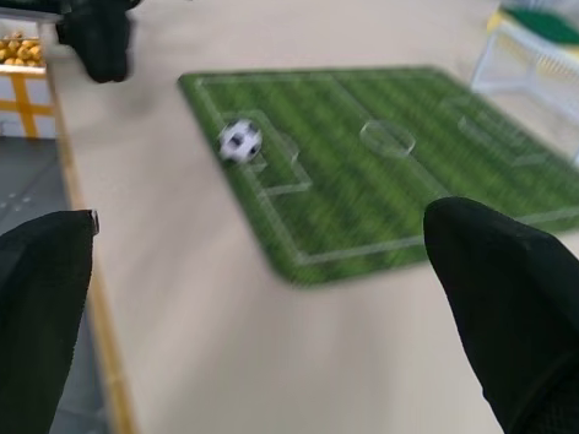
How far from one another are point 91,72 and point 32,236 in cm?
18.1

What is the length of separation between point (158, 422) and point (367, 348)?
0.084m

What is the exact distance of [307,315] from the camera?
0.664 ft

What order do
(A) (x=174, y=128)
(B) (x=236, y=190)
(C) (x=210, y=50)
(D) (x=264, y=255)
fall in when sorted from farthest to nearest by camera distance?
(C) (x=210, y=50) → (A) (x=174, y=128) → (B) (x=236, y=190) → (D) (x=264, y=255)

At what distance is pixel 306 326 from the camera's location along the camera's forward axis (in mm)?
198

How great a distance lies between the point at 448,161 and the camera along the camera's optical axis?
31.6 cm

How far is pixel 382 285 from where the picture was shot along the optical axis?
0.224 meters

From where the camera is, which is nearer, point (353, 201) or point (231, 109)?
point (353, 201)

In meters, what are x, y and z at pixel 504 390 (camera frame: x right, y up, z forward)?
(0.033, -0.027, 0.080)

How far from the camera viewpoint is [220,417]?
16.3cm

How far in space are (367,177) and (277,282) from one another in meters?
0.102

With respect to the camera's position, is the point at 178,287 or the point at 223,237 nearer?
the point at 178,287

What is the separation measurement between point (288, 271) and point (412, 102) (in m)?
0.214

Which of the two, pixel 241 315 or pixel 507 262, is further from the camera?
pixel 241 315

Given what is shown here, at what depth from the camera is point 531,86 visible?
1.428 feet

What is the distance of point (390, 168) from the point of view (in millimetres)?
296

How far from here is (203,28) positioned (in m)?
0.415

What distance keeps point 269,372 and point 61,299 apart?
0.110 metres

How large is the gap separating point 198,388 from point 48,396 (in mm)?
99

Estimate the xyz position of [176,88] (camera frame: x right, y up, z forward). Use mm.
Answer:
(-79, 89, 326)

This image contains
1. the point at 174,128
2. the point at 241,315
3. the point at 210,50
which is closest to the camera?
the point at 241,315

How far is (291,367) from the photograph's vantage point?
183 mm

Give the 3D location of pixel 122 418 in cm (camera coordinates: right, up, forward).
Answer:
(-5.5, -6.7, 15.8)
